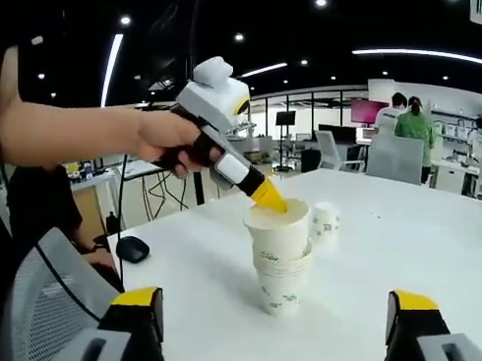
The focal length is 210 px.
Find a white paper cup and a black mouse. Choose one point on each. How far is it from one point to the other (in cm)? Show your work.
White paper cup: pixel (279, 235), depth: about 19.7 cm
Black mouse: pixel (133, 250), depth: about 35.6 cm
Difference in the image plane: about 31.3 cm
Depth difference = 35.6 - 19.7 = 15.9 cm
Distance = sqrt(difference in the image plane^2 + depth difference^2) = sqrt(31.3^2 + 15.9^2) = 35.1 cm
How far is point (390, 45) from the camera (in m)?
2.45
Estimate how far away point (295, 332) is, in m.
0.22
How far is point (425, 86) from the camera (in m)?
3.41
